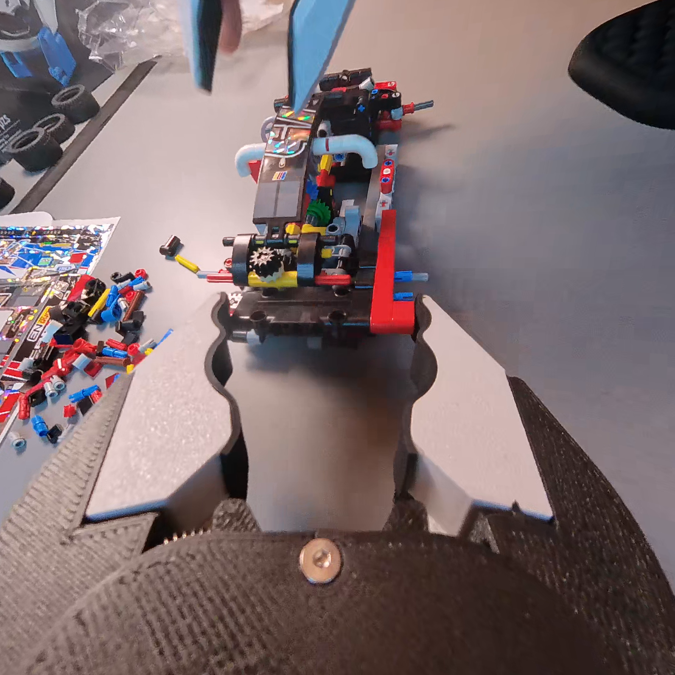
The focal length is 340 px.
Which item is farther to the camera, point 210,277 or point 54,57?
point 54,57

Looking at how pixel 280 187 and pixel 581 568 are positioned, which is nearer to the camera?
pixel 581 568

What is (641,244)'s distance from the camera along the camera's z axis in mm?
183

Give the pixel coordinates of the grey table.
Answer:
(533, 272)

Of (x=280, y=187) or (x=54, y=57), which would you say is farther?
(x=54, y=57)

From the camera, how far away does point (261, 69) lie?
14.05 inches

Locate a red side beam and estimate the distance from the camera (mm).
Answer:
(386, 272), 144 mm

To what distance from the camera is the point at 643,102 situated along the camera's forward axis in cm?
21.6

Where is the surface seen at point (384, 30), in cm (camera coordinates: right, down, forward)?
(4.7, -32.1, 34.8)

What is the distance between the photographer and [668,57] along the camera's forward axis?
217 millimetres

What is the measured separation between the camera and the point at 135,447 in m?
0.069

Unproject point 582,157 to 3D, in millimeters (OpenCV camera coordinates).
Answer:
(153, -114, 218)

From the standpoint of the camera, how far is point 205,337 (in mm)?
102

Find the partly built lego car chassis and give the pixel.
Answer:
[315,223]

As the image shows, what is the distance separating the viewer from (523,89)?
0.858 feet

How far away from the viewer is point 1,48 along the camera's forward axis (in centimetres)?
32.7

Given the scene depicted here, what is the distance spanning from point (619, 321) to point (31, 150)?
502mm

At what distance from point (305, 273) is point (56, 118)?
439mm

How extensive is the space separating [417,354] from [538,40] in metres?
0.346

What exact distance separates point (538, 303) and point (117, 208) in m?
0.323
